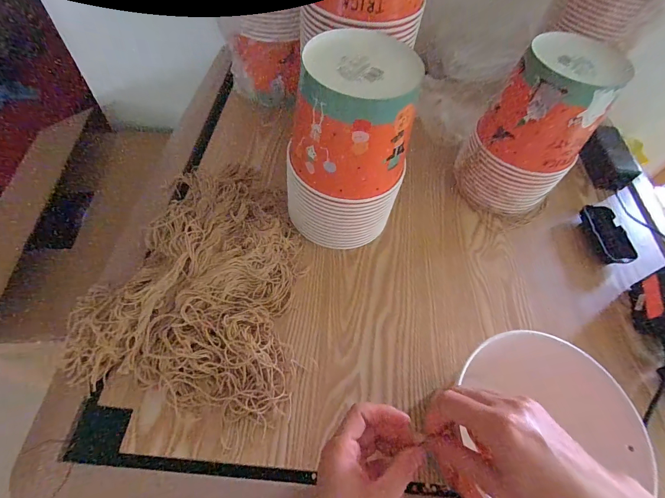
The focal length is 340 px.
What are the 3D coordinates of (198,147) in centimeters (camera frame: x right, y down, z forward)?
(-24.2, -18.3, 60.7)

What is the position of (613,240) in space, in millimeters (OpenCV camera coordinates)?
(452, -14, 540)

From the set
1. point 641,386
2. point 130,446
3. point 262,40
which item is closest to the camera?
point 130,446

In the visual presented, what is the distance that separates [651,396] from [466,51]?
67.6 centimetres

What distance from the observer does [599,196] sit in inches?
24.08

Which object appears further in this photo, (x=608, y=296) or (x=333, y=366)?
(x=608, y=296)

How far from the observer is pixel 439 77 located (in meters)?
0.733

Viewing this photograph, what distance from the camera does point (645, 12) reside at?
0.540 meters

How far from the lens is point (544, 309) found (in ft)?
1.579

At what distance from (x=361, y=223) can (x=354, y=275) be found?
0.248ft

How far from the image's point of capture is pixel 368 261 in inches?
19.94

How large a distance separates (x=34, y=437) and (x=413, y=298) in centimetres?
46.4

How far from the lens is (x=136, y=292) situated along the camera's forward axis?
0.393m

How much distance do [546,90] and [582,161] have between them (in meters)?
0.301

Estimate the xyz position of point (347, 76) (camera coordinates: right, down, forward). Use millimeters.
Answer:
(16, -182, 354)

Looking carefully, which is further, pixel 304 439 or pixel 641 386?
pixel 641 386

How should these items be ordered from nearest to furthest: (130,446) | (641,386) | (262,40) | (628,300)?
(130,446)
(641,386)
(628,300)
(262,40)

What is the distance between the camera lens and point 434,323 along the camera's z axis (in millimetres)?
462

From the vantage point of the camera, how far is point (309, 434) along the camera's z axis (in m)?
0.378

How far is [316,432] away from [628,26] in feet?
2.595

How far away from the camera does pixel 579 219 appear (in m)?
0.566

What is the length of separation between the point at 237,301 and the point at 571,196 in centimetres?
59.5
